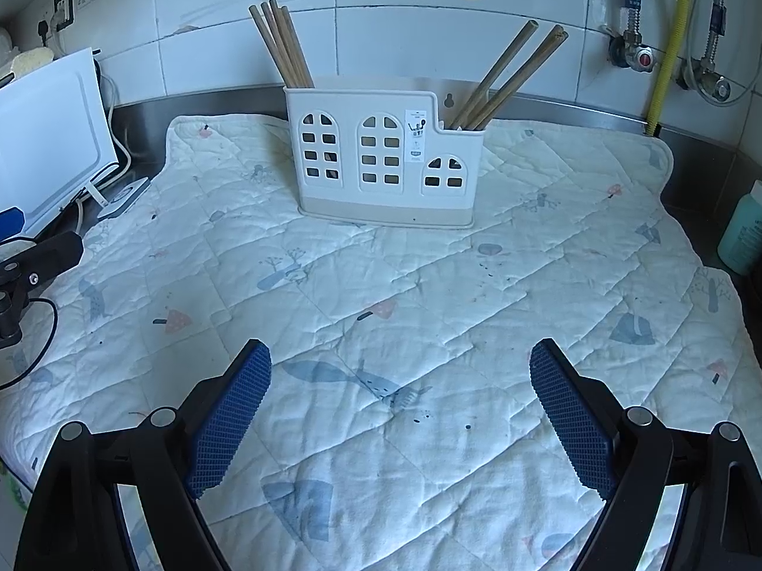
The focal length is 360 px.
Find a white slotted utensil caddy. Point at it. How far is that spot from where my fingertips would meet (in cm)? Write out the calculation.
Where the fingertips would meet: pixel (400, 345), depth: about 12.9 cm
White slotted utensil caddy: pixel (374, 154), depth: about 33.7 cm
Ahead = object depth - fingertip depth = 33.7 - 12.9 = 20.8 cm
Right of the fingertips: about -2.3 cm
Down from the fingertips: about -12.3 cm
Distance = sqrt(ahead^2 + right^2 + down^2) = sqrt(20.8^2 + (-2.3)^2 + (-12.3)^2) = 24.3 cm
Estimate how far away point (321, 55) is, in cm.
44.8
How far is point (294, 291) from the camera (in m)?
0.30
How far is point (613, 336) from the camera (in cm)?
25.4
